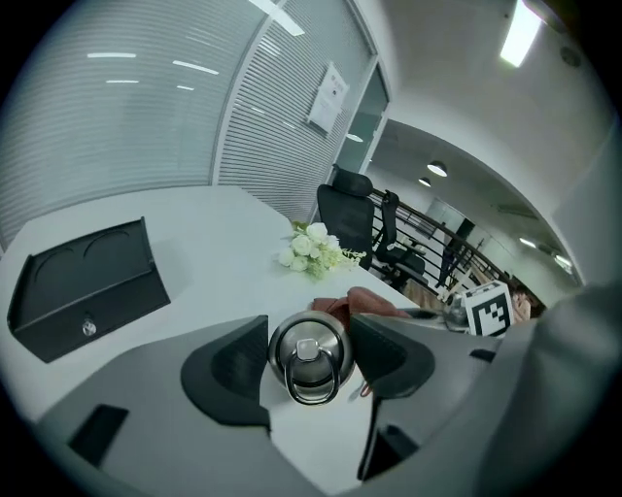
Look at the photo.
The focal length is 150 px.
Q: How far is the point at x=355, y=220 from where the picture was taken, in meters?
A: 0.887 m
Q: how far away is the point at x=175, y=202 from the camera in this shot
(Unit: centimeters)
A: 38.8 cm
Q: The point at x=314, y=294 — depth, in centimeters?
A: 28.4 cm
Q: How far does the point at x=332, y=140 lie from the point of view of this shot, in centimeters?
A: 115.6 cm
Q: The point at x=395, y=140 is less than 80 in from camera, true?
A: no
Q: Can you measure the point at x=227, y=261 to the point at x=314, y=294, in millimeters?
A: 189 mm
